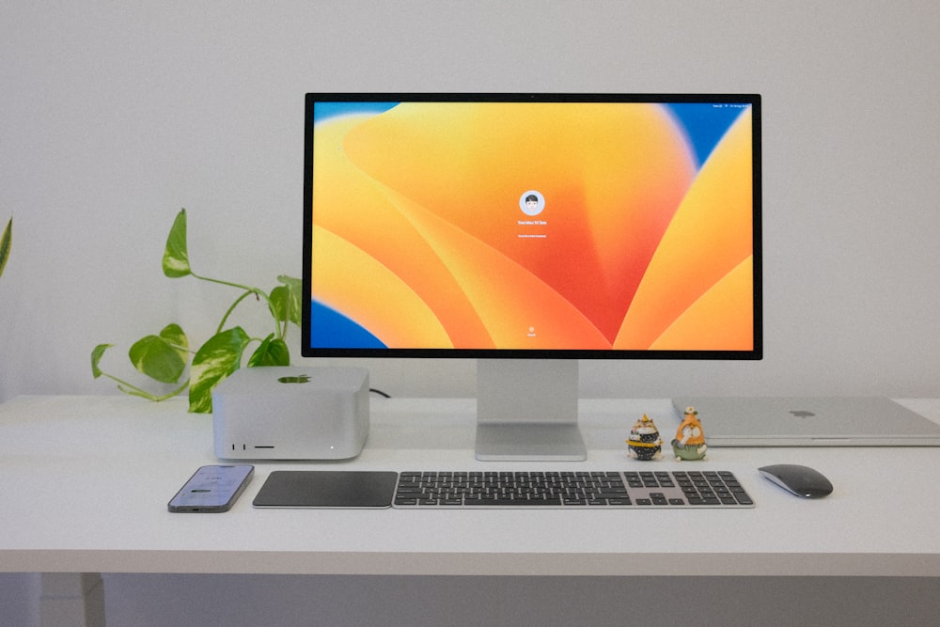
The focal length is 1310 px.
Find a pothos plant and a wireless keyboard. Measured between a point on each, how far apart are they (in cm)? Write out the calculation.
Pothos plant: at (213, 350), depth ≈ 187.4 cm
Wireless keyboard: at (570, 490), depth ≈ 154.4 cm
Gap across the image ≈ 50.9 cm
Depth gap = 187.4 - 154.4 = 33.0 cm
Total distance = √(gap across the image² + depth gap²) = √(50.9² + 33.0²) = 60.7 cm
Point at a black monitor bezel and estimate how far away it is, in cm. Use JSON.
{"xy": [526, 352], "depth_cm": 173.6}
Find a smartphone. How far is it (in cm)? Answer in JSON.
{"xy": [211, 489], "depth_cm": 153.4}
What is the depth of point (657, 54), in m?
2.031
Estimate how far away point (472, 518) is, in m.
1.473
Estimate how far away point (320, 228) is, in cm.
172.8
